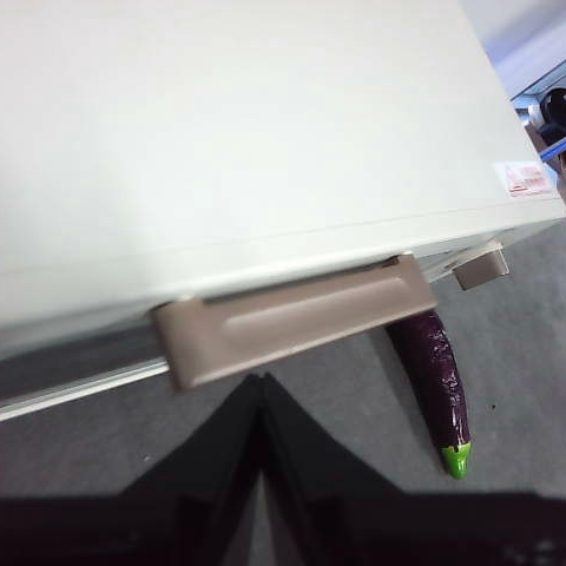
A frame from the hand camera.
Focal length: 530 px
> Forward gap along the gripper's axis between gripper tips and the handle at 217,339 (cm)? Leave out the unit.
5.2
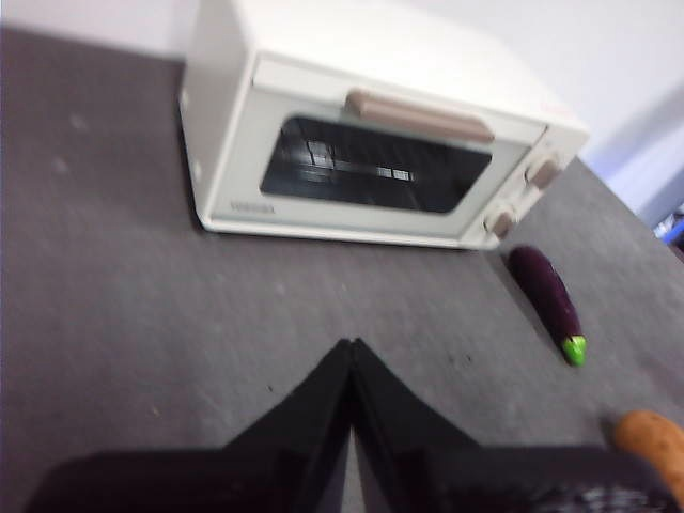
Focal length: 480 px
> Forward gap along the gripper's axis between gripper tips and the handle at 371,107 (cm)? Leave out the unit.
26.8
